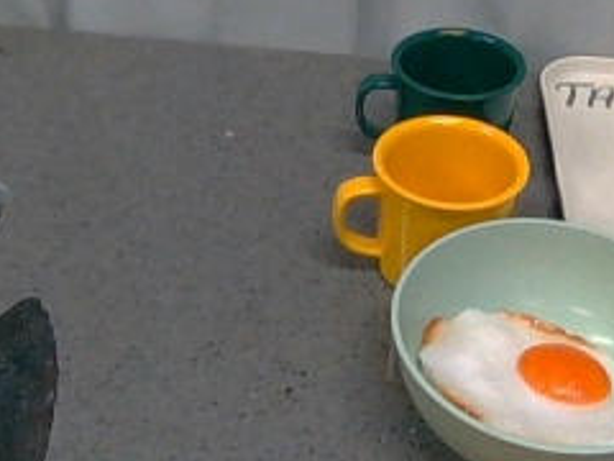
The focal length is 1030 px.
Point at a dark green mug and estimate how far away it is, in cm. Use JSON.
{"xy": [446, 70], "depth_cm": 60.3}
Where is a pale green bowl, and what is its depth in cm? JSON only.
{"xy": [566, 275], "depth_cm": 47.3}
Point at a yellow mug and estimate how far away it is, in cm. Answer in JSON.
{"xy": [451, 172], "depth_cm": 52.4}
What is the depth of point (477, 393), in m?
0.422
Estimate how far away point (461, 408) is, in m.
0.412
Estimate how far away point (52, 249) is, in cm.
53.3
